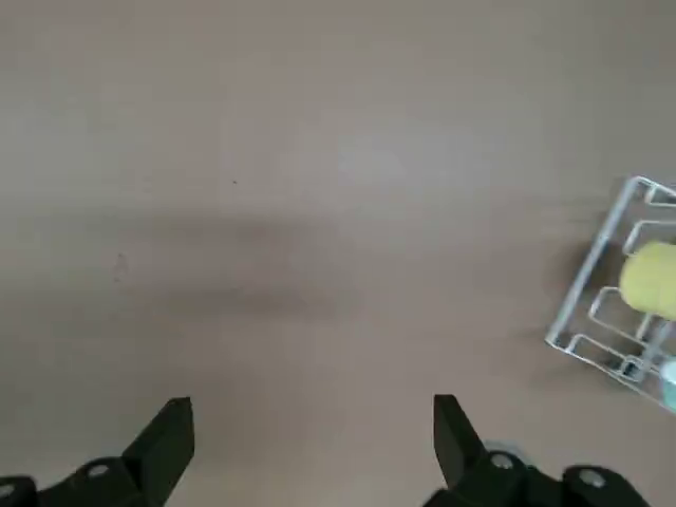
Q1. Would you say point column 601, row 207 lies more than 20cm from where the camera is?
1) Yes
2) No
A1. 1

